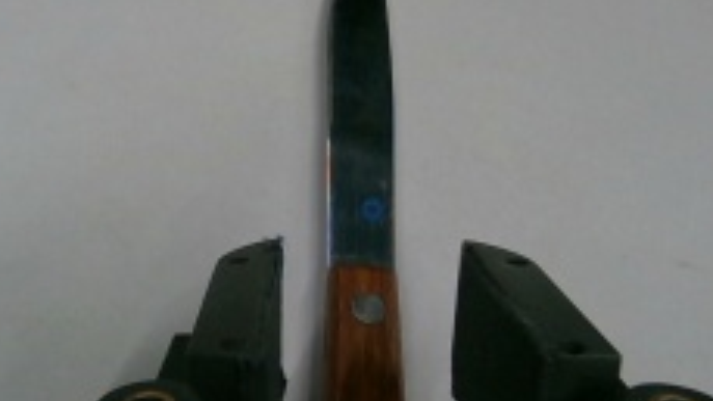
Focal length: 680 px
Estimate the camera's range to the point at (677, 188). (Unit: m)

0.17 meters from the camera.

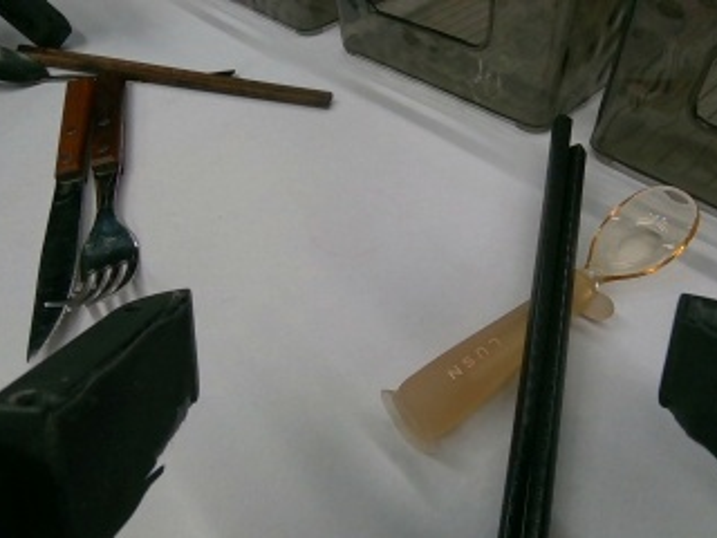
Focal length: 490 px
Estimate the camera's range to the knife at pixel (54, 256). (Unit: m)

0.20 meters from the camera.

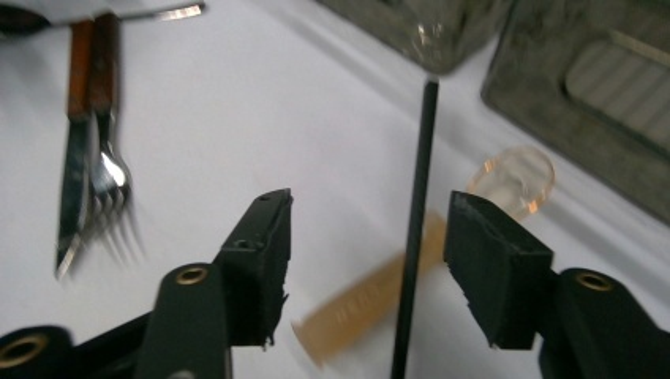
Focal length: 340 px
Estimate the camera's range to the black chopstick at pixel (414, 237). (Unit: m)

0.14 meters from the camera.

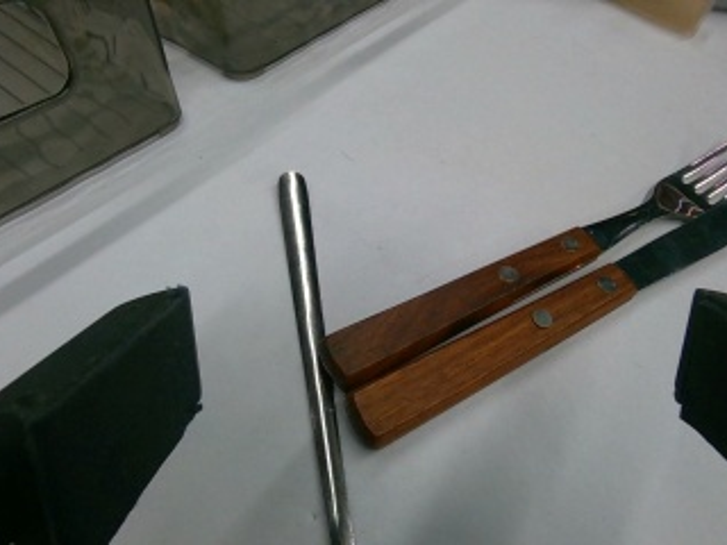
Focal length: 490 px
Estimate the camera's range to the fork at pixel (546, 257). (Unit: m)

0.16 meters from the camera.

